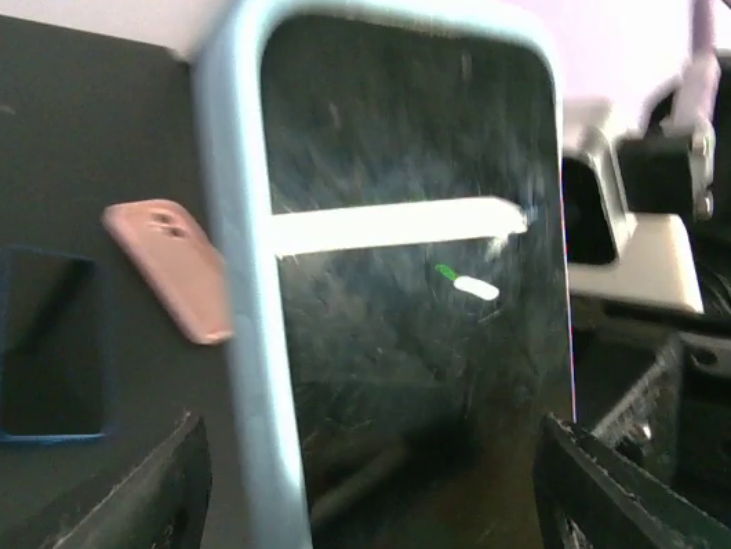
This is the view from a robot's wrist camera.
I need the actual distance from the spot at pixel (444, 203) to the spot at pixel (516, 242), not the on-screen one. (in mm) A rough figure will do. around 19 mm
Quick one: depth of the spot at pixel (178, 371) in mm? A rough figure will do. around 425 mm
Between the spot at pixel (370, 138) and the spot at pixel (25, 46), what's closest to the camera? the spot at pixel (370, 138)
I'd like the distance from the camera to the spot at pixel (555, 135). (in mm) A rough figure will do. around 103 mm
